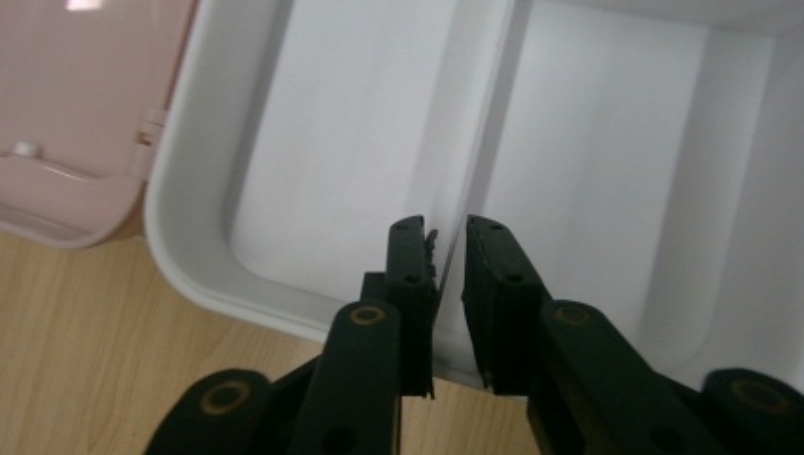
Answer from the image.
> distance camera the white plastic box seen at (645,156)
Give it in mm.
178mm
